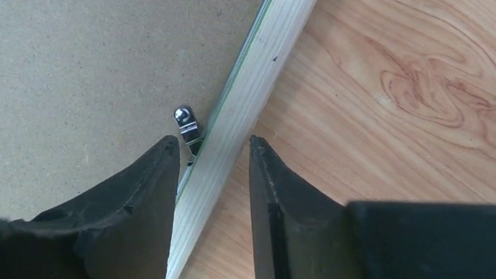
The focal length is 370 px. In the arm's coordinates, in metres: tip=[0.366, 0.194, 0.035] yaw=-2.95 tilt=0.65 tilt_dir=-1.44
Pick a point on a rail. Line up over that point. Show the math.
Rail: at (278, 24)
Going straight down, the gripper lands at: (209, 145)
Gap right in the picture: about 0.026 m
Gap up in the picture: about 0.047 m
Picture right, in the arm's axes = (cos(yaw), sin(yaw)) = (cos(-2.95), sin(-2.95)) = (-0.982, -0.190)
Picture up, in the arm's axes = (-sin(yaw), cos(yaw)) = (0.190, -0.982)
Move = gap right * picture right + gap up * picture up = 0.026 * (-0.982, -0.190) + 0.047 * (0.190, -0.982) = (-0.017, -0.051) m
New position = tip + move = (0.366, 0.194) + (-0.017, -0.051) = (0.349, 0.143) m
Distance to move = sqrt((-0.017)^2 + (-0.051)^2) = 0.054 m
Already lined up (within 0.02 m)? 0.054 >= 0.02, so no
